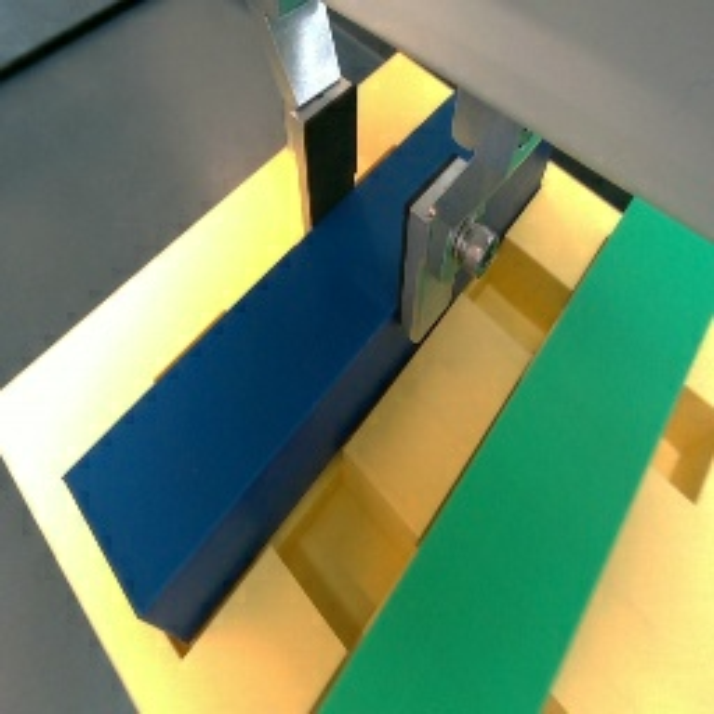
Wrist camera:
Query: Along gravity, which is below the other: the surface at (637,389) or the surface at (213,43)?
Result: surface at (213,43)
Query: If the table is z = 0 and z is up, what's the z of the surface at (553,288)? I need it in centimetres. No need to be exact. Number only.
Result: 5
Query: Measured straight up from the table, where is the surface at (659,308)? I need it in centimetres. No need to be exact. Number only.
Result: 8
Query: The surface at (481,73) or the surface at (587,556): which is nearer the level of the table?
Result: surface at (587,556)
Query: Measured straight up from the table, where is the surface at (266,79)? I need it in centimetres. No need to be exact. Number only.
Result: 0
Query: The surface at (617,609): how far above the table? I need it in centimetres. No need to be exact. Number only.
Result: 5
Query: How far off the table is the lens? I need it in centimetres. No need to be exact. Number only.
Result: 19
